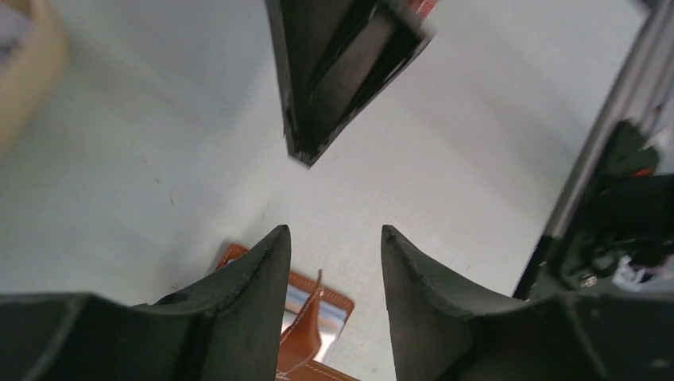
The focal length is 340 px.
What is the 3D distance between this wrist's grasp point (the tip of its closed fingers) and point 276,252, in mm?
42

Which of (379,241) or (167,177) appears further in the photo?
(379,241)

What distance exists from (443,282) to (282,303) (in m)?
0.061

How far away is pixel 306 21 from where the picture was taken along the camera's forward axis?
0.130 m

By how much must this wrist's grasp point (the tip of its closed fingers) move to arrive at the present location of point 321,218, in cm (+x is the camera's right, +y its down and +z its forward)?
(-1.2, 0.3, 10.9)

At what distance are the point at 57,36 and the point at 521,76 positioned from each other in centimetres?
37.2

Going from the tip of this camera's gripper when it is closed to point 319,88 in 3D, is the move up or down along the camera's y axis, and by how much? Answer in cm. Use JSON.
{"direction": "up", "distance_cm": 6.1}

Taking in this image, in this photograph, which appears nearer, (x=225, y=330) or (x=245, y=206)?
(x=225, y=330)

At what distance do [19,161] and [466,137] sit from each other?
0.325 meters

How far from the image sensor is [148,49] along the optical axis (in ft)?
0.746

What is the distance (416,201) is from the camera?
28.6cm

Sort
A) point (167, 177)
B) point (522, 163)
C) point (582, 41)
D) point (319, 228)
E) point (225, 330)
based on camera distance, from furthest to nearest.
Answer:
point (582, 41) → point (522, 163) → point (319, 228) → point (167, 177) → point (225, 330)

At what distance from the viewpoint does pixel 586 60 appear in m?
0.363

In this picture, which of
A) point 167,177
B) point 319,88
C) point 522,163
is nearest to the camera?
point 319,88

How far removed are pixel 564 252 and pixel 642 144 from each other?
6.42 inches

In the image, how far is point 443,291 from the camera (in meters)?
0.077

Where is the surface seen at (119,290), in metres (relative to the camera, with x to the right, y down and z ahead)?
(-0.138, 0.062, 0.214)

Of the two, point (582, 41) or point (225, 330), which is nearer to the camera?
point (225, 330)

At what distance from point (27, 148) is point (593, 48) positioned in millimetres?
510

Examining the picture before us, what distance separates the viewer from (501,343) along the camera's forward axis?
1.78 inches

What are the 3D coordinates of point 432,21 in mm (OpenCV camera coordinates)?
(84, -152, 303)

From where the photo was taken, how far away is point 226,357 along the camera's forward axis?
0.063 m

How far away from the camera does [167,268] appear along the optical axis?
22.3cm

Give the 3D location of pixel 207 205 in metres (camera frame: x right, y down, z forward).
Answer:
(-0.090, 0.010, 0.233)

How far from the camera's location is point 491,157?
0.314 m

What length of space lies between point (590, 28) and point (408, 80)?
24.4 cm

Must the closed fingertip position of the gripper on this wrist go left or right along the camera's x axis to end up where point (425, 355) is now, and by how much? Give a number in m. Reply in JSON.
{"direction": "right", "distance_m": 0.020}
